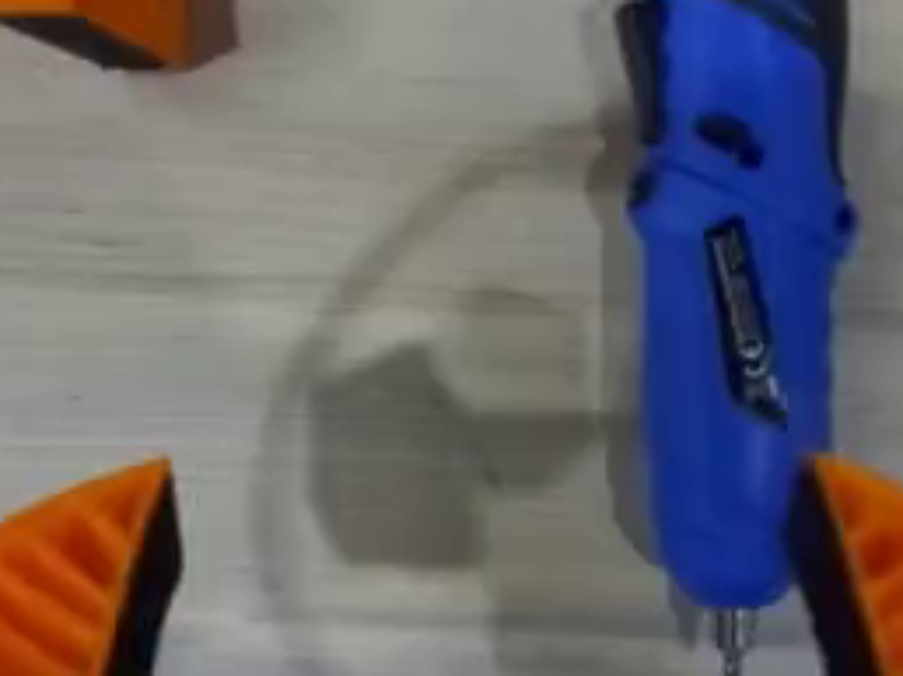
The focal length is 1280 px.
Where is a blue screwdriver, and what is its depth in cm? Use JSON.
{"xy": [736, 26], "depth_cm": 29.6}
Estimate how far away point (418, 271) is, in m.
0.345
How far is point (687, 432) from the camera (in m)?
0.307
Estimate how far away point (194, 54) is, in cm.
33.8
